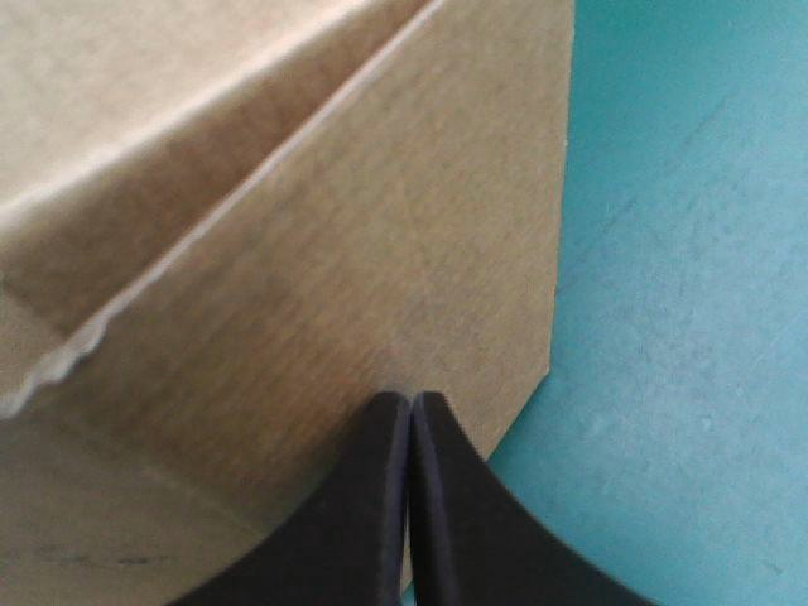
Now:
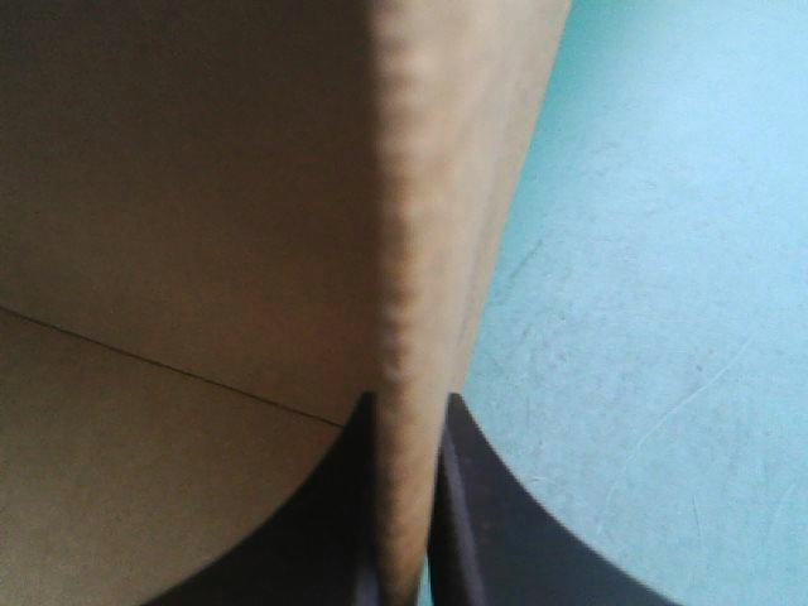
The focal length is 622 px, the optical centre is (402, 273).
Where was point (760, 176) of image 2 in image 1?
out of view
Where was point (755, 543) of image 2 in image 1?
out of view
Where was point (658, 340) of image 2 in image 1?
out of view
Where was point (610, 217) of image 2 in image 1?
[796, 84]
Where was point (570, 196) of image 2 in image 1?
[751, 61]
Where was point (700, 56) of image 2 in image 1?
out of view
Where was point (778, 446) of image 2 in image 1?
out of view
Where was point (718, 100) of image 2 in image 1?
out of view
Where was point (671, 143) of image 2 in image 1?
out of view
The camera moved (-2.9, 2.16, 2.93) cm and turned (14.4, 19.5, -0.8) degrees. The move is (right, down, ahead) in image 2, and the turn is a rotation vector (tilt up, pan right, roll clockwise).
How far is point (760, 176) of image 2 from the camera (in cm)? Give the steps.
In image 1: out of view, so can't triangulate
Depth by eye: about 30.2 cm
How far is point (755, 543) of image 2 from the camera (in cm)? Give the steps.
In image 1: out of view, so can't triangulate
Depth by eye: about 20.8 cm
